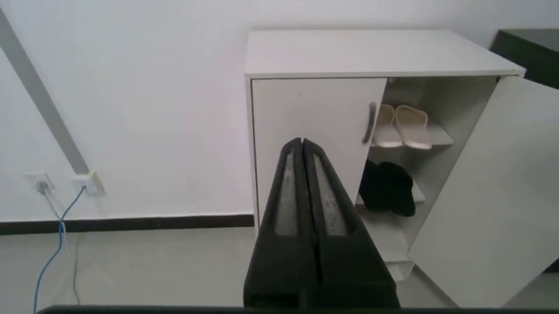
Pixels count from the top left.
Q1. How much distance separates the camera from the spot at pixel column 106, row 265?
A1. I'd estimate 1.104 metres.

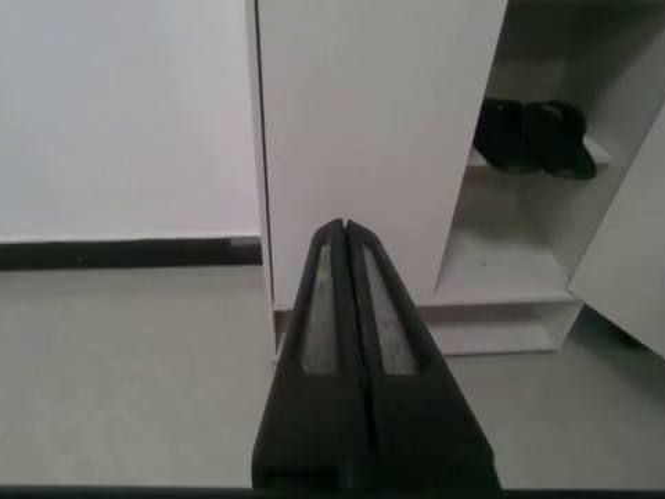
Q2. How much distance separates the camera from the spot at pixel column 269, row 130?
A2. I'd estimate 0.523 metres.

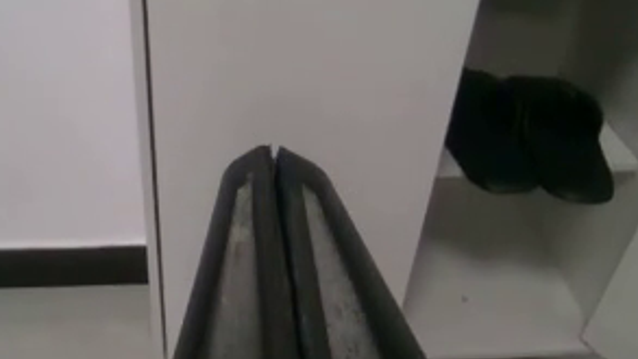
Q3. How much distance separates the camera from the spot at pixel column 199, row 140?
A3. I'd estimate 0.603 metres.

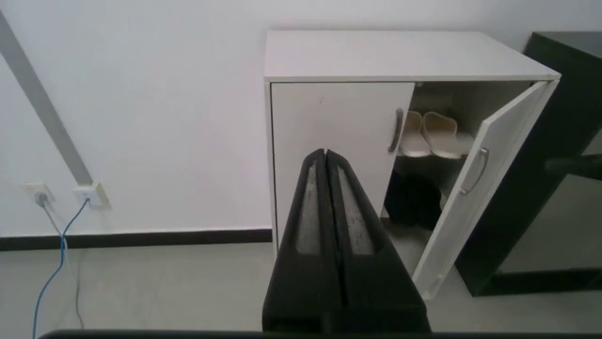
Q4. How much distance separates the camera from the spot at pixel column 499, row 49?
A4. I'd estimate 0.674 metres.

